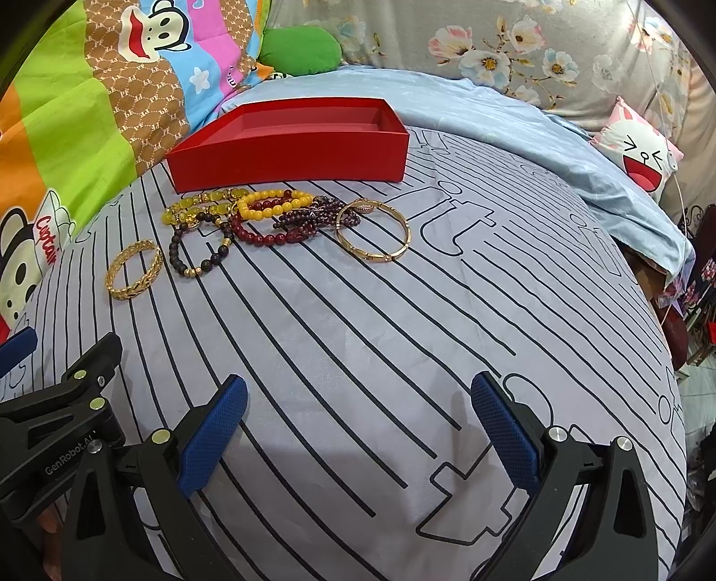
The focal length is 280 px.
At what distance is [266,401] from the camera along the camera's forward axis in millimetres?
117

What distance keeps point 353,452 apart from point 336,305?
80mm

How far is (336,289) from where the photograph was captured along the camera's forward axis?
6.38 inches

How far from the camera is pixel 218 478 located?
0.296 feet

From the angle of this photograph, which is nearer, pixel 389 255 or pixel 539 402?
pixel 539 402

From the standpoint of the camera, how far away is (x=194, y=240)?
18.8cm

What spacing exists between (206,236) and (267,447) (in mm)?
165

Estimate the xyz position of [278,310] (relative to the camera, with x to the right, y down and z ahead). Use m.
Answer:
(-0.045, 0.005, 0.150)

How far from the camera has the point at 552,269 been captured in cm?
18.6

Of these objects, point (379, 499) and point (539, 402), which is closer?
point (379, 499)

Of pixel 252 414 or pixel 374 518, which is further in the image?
pixel 252 414

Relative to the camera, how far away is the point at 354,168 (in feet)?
0.754

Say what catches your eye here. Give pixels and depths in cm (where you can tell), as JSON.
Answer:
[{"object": "yellow-green bead bracelet", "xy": [202, 206]}, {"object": "floral pillow", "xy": [515, 49]}, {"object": "empty red box", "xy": [291, 148], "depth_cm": 21.0}, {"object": "orange-yellow bead bracelet", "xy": [275, 201]}, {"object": "gold cuff", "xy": [134, 271], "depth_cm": 16.6}, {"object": "light blue sheet", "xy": [515, 130], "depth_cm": 41.6}]

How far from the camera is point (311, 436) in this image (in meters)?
0.109

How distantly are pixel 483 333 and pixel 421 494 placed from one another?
3.68 inches

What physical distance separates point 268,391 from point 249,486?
4.6 centimetres

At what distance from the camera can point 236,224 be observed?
0.620ft

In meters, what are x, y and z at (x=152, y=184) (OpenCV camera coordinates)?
(-0.261, -0.148, 0.256)
